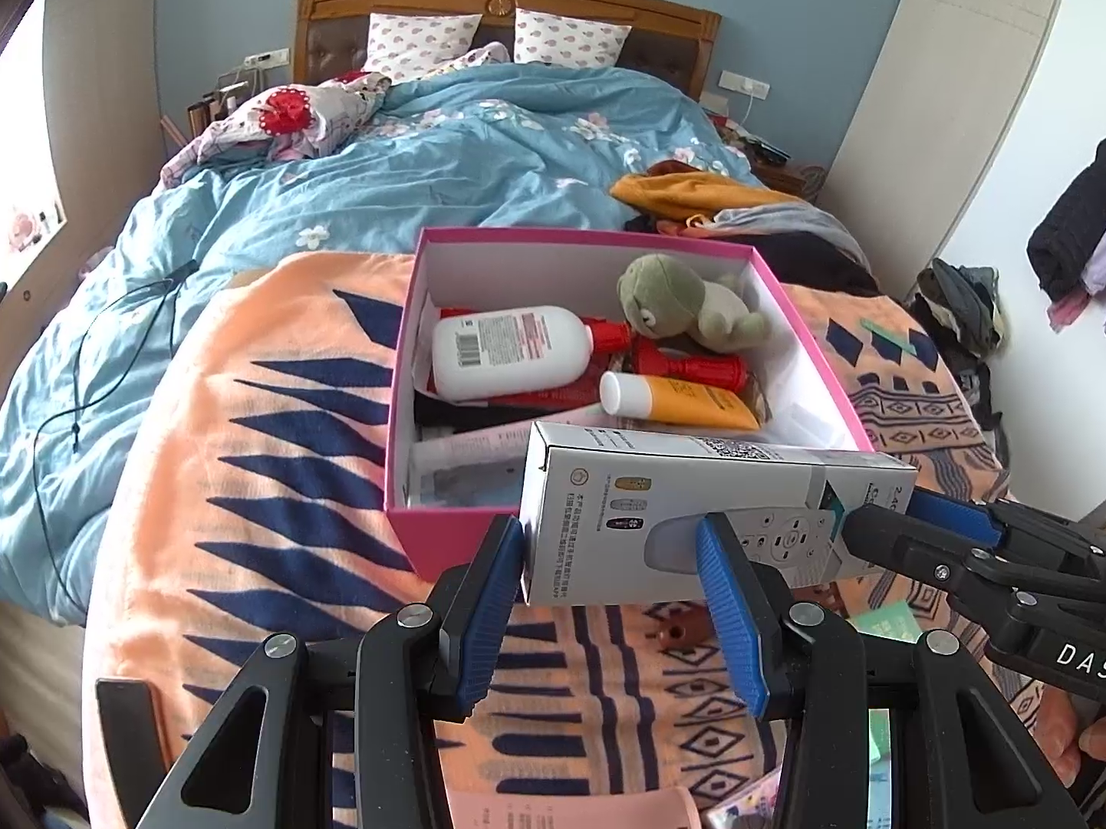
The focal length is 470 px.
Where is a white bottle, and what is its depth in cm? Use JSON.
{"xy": [511, 353], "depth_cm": 33.2}
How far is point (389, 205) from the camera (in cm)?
61.9
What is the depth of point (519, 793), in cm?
20.3
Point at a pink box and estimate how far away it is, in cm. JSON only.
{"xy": [458, 541], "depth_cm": 22.5}
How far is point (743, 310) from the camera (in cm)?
37.0
